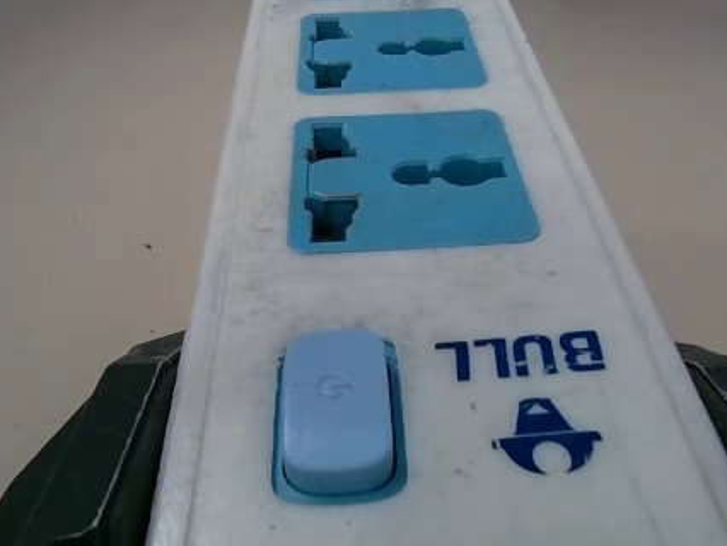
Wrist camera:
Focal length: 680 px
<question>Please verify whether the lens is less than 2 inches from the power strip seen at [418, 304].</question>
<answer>no</answer>
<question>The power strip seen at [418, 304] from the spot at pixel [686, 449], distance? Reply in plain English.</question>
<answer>Straight-line distance, the power strip seen at [418, 304] to the spot at pixel [686, 449]: 1.2 inches.</answer>
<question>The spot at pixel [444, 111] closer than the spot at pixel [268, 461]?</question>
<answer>no</answer>
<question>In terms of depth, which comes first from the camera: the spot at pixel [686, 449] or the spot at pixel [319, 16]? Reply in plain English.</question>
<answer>Looking at the spot at pixel [686, 449] and the spot at pixel [319, 16], what sits nearer the lens is the spot at pixel [686, 449].</answer>
